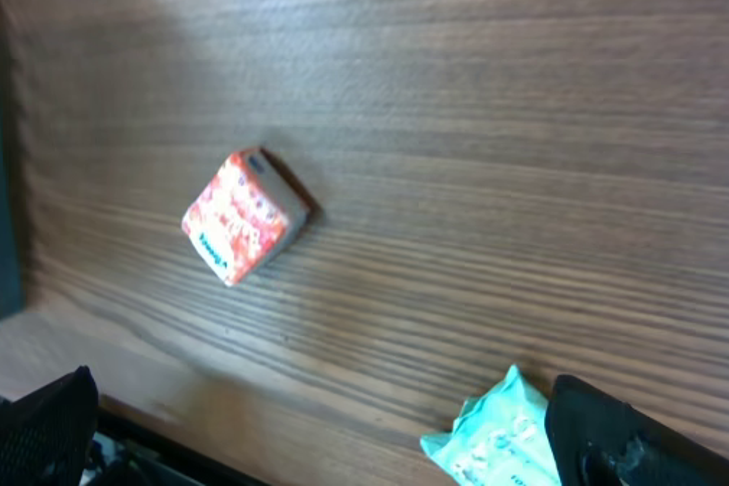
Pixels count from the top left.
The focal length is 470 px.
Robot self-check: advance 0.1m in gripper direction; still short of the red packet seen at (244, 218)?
yes
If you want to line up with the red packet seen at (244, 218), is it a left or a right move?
It's left for the red packet seen at (244, 218).
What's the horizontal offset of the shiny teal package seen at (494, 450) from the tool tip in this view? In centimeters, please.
That's 8.8cm to the right.
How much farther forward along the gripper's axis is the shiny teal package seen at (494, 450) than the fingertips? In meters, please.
Something like 0.098m.
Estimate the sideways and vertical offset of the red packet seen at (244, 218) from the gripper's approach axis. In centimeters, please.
It's 4.7cm to the left and 4.1cm down.
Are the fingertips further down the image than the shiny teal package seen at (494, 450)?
No.
